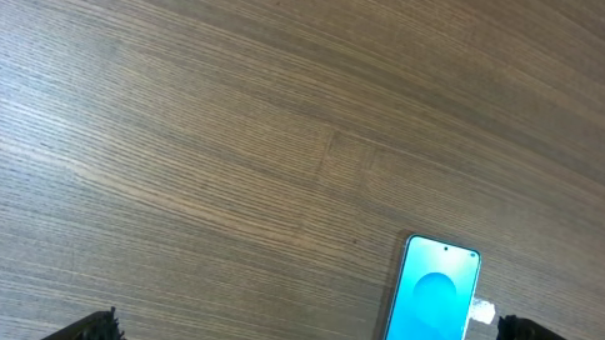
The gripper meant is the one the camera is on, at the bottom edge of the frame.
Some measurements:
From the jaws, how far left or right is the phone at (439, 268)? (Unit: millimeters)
100 to the right
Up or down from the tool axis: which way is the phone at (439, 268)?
down
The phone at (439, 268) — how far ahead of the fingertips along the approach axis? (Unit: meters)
0.200
